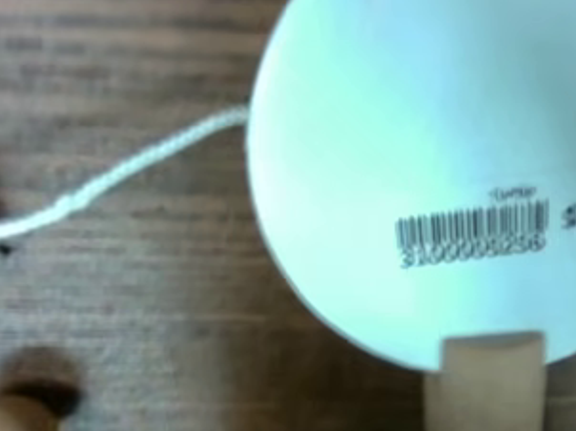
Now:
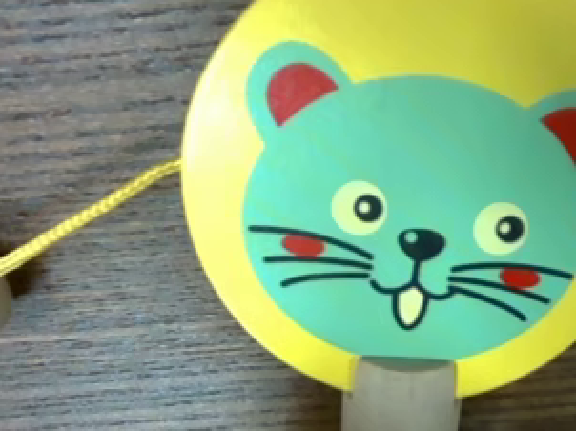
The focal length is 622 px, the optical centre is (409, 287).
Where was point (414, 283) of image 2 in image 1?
moved
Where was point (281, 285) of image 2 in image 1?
moved
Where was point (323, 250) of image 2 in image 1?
moved
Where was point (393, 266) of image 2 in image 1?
moved
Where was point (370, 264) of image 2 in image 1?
moved
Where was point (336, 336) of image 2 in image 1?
moved
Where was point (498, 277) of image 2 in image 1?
moved
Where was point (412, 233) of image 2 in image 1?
moved
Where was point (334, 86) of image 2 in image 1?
out of view
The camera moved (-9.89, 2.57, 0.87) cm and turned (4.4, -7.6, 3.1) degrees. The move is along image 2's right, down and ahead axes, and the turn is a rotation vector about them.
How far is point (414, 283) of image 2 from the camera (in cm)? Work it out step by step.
Match in image 1: it moved, so can't triangulate
Depth by eye ≈ 6.8 cm
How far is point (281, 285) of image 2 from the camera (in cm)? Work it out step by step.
Match in image 1: it moved, so can't triangulate
Depth by eye ≈ 6.9 cm
